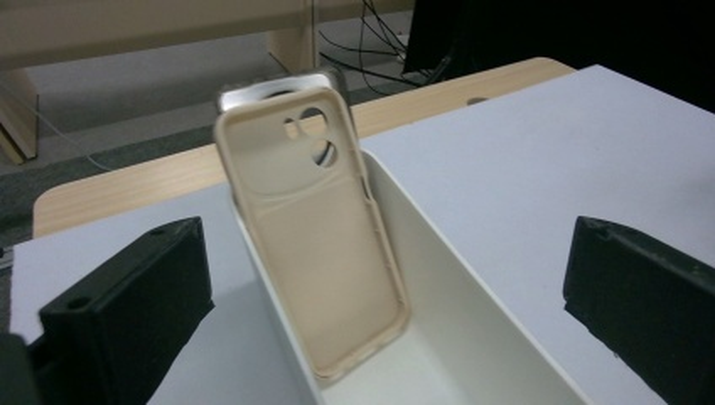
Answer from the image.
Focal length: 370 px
Question: I'm trying to tell which is farther from the camera, the spot at pixel column 422, row 368 or the spot at pixel column 213, row 88.
A: the spot at pixel column 213, row 88
B: the spot at pixel column 422, row 368
Answer: A

Question: So how far away from us is the spot at pixel column 532, row 61 in this picture?
A: 655 millimeters
B: 323 millimeters
Answer: A

Question: How far back from the spot at pixel column 577, row 198 is the spot at pixel column 112, row 118 along the optical axis?
A: 738 millimeters
B: 1232 millimeters
C: 2058 millimeters
Answer: B

Question: In terms of distance to the camera, which is greater: the spot at pixel column 417, row 336 or the spot at pixel column 247, row 260?
A: the spot at pixel column 247, row 260
B: the spot at pixel column 417, row 336
Answer: A

Question: How long would a straight line from the spot at pixel column 532, row 61 to the spot at pixel column 247, row 260 be?
A: 620 millimeters
B: 294 millimeters
C: 139 millimeters
D: 66 millimeters
Answer: A

